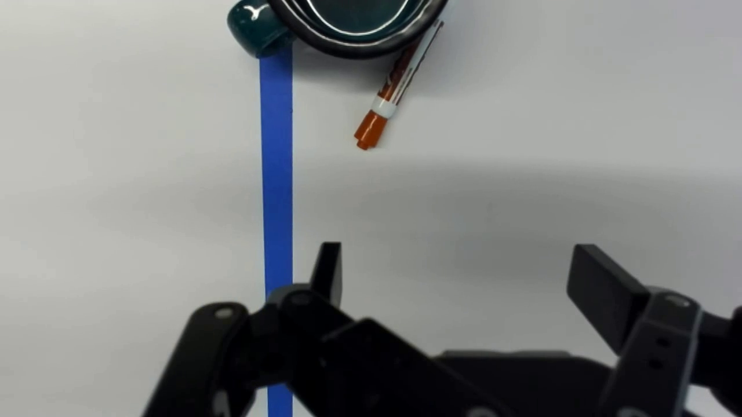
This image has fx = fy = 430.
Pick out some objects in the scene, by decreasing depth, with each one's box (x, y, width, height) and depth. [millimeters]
blue tape strip: [260, 48, 33, 369]; 310 mm
orange marker: [354, 0, 100, 150]; 308 mm

